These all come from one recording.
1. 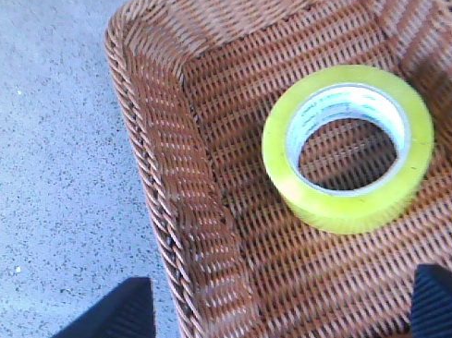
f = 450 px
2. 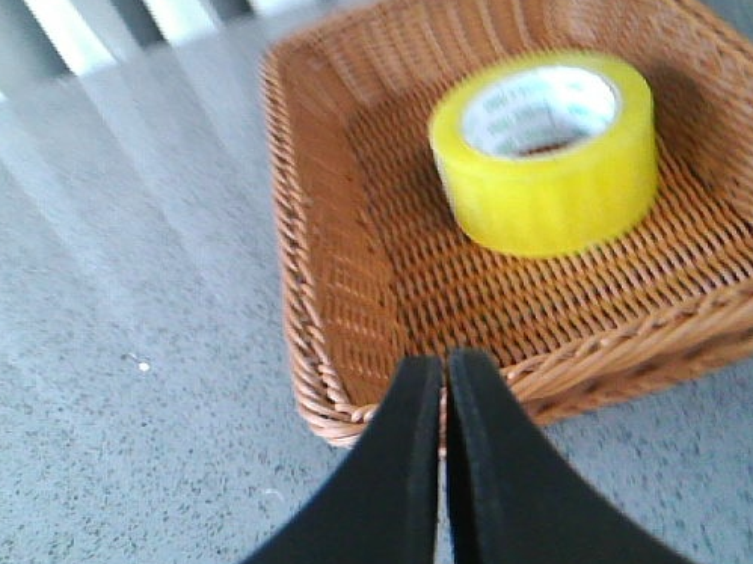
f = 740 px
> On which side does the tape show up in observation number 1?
Right
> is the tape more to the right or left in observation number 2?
Right
